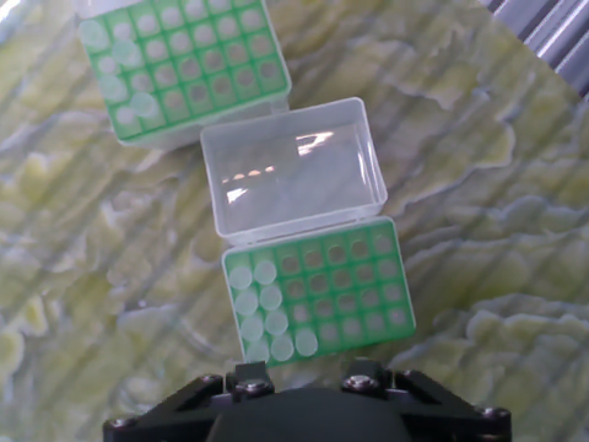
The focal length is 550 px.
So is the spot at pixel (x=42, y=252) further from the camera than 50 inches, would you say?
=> No
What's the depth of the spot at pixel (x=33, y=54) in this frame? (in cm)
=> 51.9 centimetres
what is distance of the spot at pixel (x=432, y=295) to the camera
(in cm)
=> 52.1 centimetres
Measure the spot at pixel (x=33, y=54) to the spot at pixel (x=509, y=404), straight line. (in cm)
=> 55.1 centimetres
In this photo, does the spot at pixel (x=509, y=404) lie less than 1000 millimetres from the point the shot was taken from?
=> Yes
